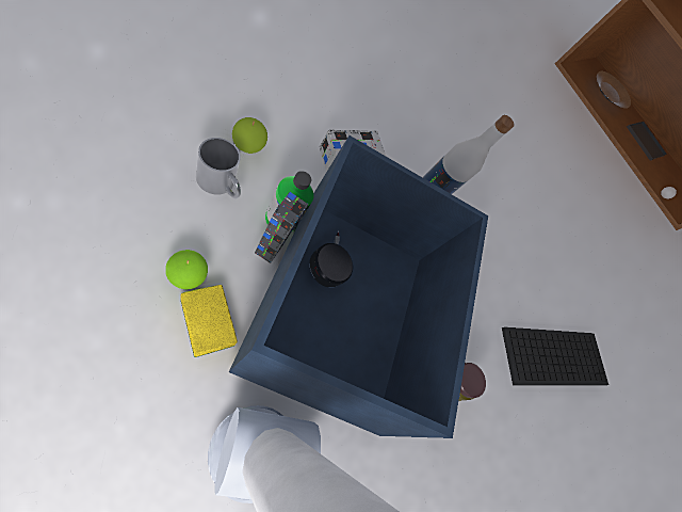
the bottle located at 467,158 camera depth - 79.7 centimeters
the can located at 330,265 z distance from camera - 76.1 centimeters
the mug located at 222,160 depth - 79.5 centimeters
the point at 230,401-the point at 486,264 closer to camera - the point at 230,401
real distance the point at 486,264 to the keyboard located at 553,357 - 26.9 centimeters
